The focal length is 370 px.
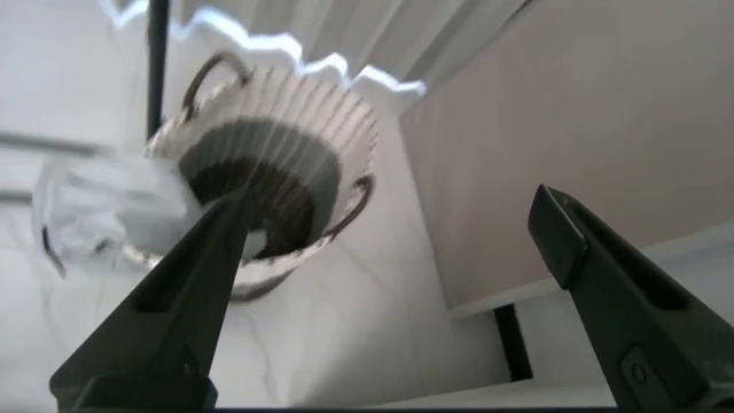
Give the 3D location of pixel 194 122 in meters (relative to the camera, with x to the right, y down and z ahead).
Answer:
(-0.293, -0.145, 0.627)

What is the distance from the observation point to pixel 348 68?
1.425 m

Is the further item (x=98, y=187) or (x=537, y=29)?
(x=537, y=29)

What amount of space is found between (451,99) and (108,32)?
1100mm

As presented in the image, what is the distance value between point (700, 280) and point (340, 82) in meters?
1.225

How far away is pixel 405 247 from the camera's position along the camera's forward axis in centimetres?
126.4

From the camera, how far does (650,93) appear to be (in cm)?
84.5

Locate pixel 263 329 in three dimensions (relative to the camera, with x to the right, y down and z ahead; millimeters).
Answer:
(-261, 312, 935)

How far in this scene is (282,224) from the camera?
100.3 centimetres

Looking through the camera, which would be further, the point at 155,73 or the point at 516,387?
the point at 516,387

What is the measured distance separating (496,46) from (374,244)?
76.4cm

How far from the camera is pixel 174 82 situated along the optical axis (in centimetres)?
109.5

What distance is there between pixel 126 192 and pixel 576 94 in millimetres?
1050

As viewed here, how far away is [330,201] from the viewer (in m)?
0.864

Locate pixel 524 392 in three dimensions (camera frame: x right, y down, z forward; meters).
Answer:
(0.439, 0.515, 1.012)

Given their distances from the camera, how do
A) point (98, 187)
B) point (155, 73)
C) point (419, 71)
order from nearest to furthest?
point (98, 187) < point (155, 73) < point (419, 71)

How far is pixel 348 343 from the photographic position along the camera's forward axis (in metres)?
1.027

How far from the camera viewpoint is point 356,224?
1202 millimetres

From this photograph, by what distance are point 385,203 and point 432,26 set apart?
65.5 cm

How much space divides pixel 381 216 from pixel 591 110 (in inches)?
26.81

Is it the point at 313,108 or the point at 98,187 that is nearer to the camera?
the point at 98,187

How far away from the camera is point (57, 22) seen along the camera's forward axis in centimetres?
99.7

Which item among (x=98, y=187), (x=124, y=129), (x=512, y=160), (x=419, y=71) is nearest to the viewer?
(x=98, y=187)
